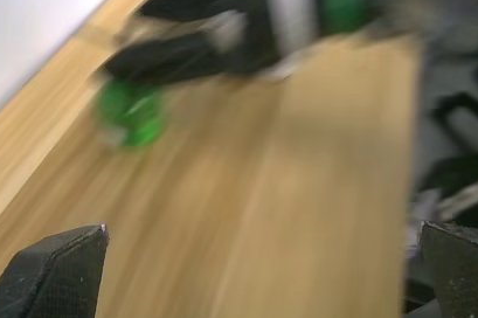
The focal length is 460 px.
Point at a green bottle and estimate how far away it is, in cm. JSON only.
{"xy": [127, 108], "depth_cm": 30.0}
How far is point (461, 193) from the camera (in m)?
0.959
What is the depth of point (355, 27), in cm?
24.2
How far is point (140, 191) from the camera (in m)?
0.298
